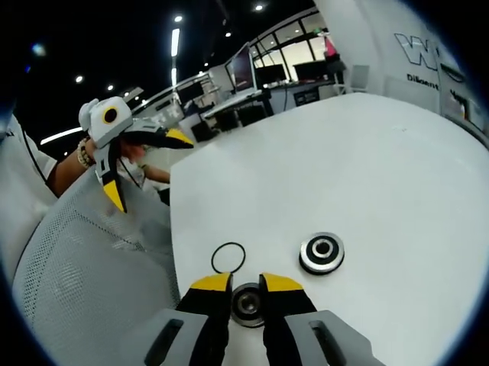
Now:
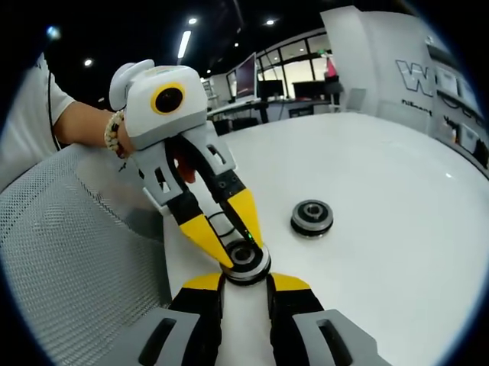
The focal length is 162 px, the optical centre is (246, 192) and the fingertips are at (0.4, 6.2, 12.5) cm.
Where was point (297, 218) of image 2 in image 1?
[305, 258]
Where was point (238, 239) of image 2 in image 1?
[243, 285]
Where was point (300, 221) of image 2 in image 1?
[308, 262]
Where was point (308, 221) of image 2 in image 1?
[317, 262]
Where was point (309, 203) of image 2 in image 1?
[318, 239]
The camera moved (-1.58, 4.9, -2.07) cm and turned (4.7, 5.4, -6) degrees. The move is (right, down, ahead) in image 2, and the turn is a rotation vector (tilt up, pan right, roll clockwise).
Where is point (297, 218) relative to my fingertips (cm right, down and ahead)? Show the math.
Same point in image 1: (305, 258)
Lens distortion: too large to triangulate
Depth by eye ≈ 14.7 cm
Right of the camera ≈ 4.8 cm
Down from the camera ≈ 2.5 cm
From the fingertips = (right, down, depth) - fingertips = (4.8, 2.5, 14.7) - (0.4, 6.2, 12.5) = (4.4, -3.7, 2.2) cm
Between the fingers? no
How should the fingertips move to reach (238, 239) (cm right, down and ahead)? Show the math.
Same point in image 1: (243, 285)
Lens distortion: too large to triangulate
Depth by eye ≈ 13.7 cm
Right of the camera = (x - centre x) * depth / focal length = (238 - 246) * 13.7 / 162 = -0.7 cm
Down from the camera = (y - centre y) * depth / focal length = (239 - 192) * 13.7 / 162 = 4.0 cm
From the fingertips = (right, down, depth) - fingertips = (-0.7, 4.0, 13.7) - (0.4, 6.2, 12.5) = (-1.1, -2.2, 1.2) cm
Between the fingers? no
